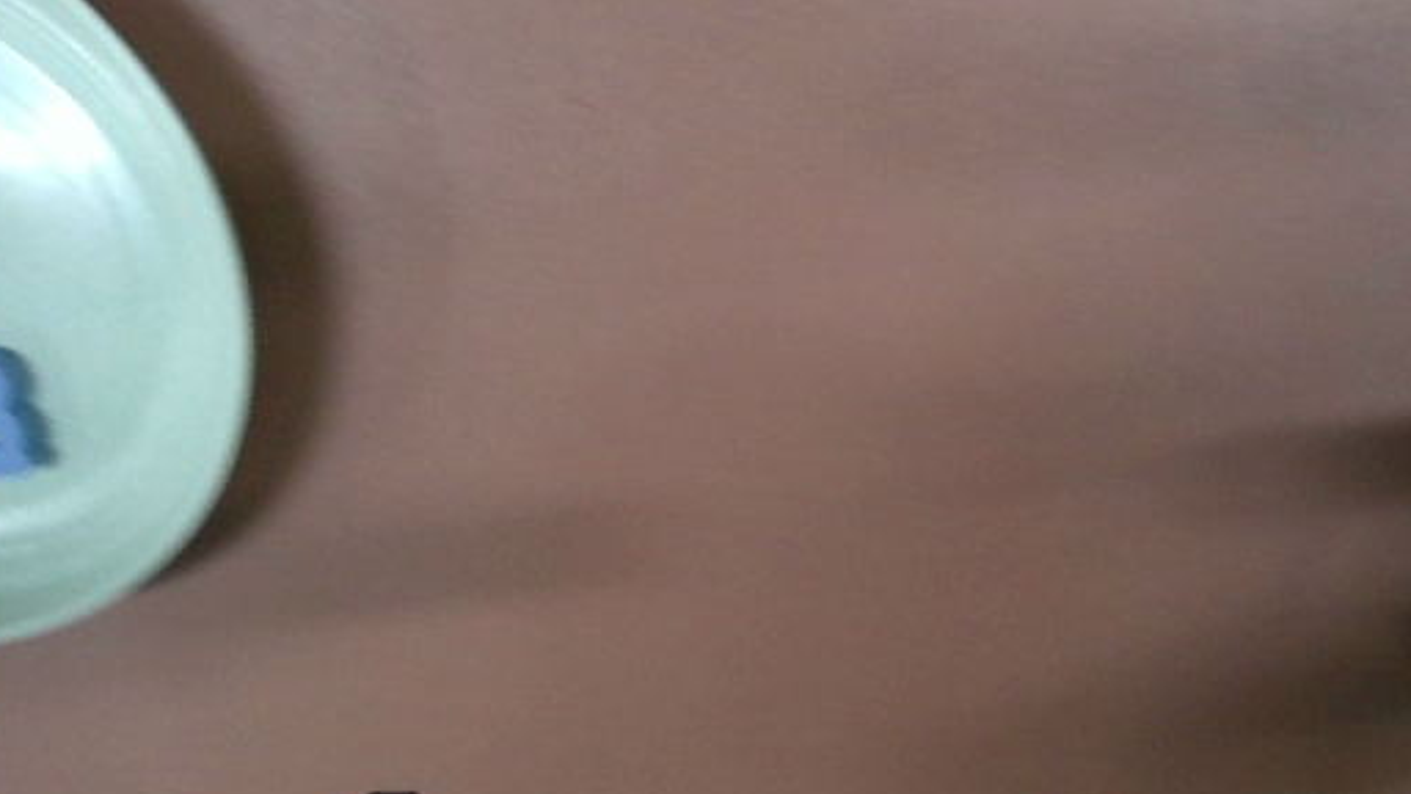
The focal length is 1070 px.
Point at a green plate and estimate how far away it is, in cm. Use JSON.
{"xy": [86, 343], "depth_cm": 28.8}
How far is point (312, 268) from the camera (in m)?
0.290
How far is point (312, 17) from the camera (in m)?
0.270
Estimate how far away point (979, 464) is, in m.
0.321
